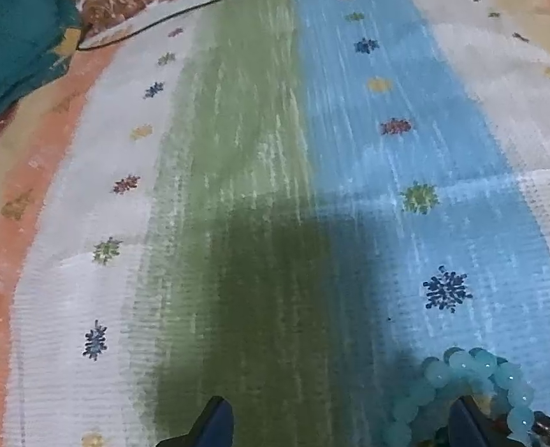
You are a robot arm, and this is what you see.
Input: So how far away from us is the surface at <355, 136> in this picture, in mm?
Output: 242 mm.
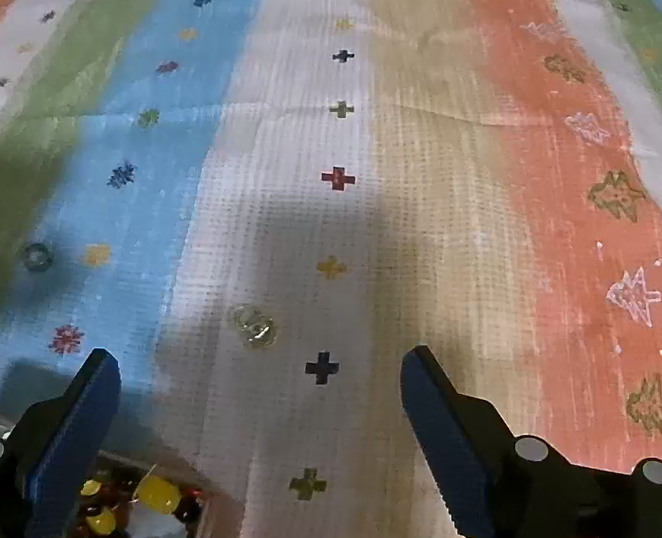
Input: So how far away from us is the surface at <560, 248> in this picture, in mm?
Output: 257 mm.
